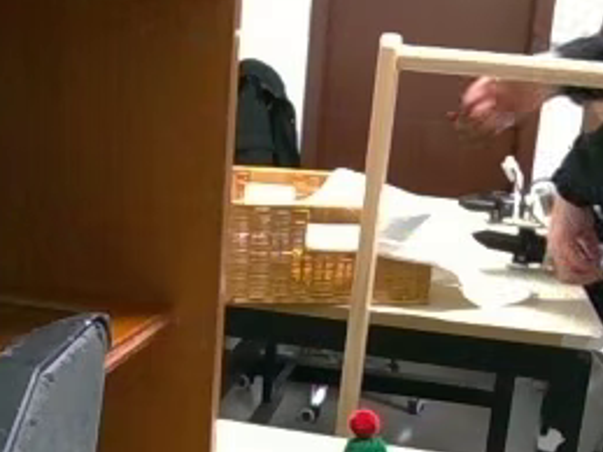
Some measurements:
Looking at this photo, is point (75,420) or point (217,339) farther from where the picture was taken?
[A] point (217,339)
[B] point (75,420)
A
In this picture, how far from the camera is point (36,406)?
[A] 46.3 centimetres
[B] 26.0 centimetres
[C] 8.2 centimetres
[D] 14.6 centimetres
C
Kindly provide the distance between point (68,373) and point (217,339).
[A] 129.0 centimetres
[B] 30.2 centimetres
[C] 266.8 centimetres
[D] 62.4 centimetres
B
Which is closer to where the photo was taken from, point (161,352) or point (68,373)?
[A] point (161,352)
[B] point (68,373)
B
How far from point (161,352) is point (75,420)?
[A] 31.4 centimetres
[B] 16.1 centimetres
A
